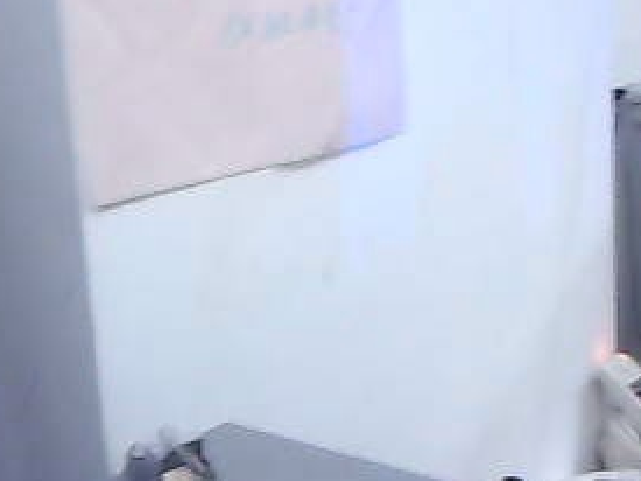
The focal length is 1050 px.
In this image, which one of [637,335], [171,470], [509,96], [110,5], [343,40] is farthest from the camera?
[637,335]

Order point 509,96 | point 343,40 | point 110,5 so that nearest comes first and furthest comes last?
point 110,5 → point 343,40 → point 509,96

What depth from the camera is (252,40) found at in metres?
0.68

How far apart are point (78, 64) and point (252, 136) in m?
0.14

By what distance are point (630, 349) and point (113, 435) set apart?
2.463 feet

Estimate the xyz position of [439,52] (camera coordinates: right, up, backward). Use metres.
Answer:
(0.093, 0.147, -0.823)

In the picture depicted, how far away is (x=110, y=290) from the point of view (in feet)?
2.05

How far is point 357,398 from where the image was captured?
0.79m

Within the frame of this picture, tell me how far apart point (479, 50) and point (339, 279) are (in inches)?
9.32

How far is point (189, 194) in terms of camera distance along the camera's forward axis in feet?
2.16

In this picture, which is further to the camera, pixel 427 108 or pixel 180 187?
pixel 427 108

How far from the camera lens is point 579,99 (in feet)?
3.20

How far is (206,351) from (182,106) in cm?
15.8

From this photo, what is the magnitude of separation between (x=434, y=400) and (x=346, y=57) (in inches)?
11.53

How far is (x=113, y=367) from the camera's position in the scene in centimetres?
63.1

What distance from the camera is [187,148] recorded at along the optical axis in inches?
25.66

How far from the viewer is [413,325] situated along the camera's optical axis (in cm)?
83.4

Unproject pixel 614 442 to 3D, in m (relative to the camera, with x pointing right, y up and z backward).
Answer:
(0.280, -0.192, -1.032)

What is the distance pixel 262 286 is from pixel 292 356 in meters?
0.06

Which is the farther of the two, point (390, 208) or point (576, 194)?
point (576, 194)

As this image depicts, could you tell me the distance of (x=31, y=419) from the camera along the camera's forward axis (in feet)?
2.26

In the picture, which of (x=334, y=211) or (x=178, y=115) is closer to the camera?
(x=178, y=115)

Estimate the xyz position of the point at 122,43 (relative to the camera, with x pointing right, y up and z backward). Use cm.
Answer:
(-11.6, 11.5, -61.0)
